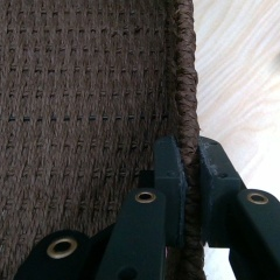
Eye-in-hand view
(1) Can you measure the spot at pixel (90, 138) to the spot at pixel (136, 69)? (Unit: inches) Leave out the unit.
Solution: 2.6
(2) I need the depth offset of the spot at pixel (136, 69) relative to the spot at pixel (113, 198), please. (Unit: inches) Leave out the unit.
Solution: 1.1
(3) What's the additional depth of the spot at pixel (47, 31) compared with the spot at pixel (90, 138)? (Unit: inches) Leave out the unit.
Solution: 1.2
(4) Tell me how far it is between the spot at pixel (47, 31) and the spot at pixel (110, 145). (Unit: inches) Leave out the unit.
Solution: 4.7
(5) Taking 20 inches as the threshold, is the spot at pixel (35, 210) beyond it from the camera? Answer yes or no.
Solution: no
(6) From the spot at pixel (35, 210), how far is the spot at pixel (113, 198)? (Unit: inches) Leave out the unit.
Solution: 2.2
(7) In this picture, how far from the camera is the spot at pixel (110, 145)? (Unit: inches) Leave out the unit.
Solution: 7.5
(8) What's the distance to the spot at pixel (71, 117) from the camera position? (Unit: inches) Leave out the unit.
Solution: 7.8
